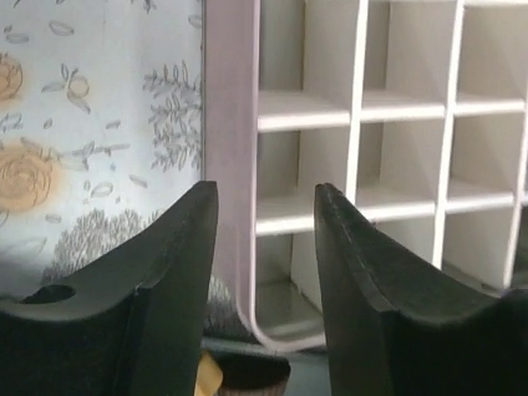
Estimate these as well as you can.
Question: By how much, and which way, is the tray at [405, 87] off to the side of the gripper (meters)? Number only. Use signs: + is right.
Answer: +0.062

Question: Looking at this photo, what's the depth of the tray at [405, 87] (meters)? Number only.
Answer: 0.244

